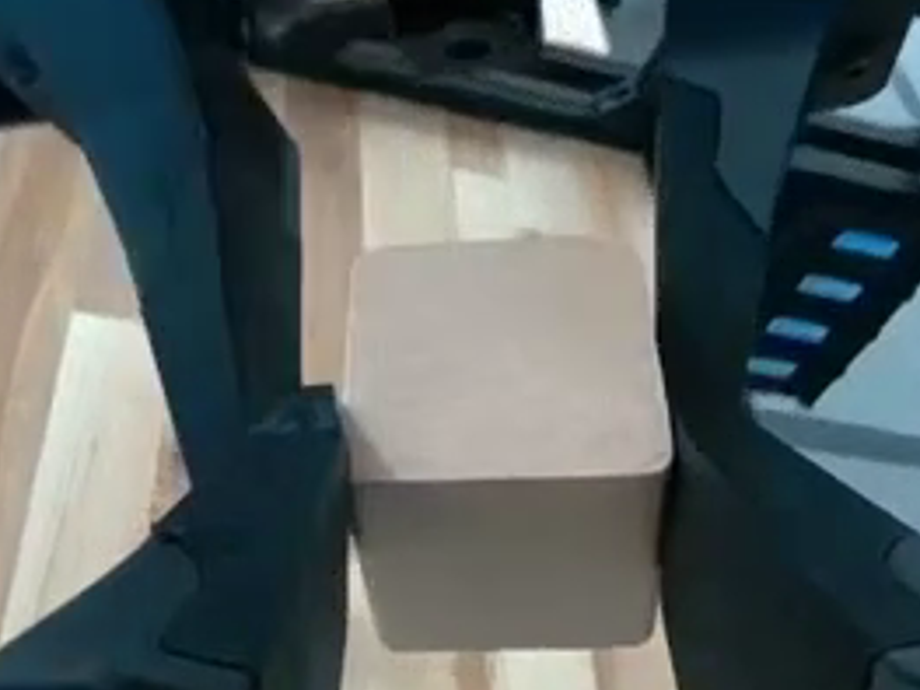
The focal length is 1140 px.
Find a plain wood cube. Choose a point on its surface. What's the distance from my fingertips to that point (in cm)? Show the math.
Where the fingertips would meet: pixel (501, 450), depth ~ 11.0 cm
Plain wood cube: pixel (498, 443), depth ~ 9.6 cm
Ahead = object depth - fingertip depth = 9.6 - 11.0 = -1.4 cm
Right of the fingertips ~ -0.1 cm
Down from the fingertips ~ -0.3 cm
Total distance = sqrt(ahead**2 + right**2 + down**2) = sqrt((-1.4)**2 + (-0.1)**2 + (-0.3)**2) = 1.4 cm
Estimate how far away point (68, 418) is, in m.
0.45
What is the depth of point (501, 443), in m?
0.10
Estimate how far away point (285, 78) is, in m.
0.65
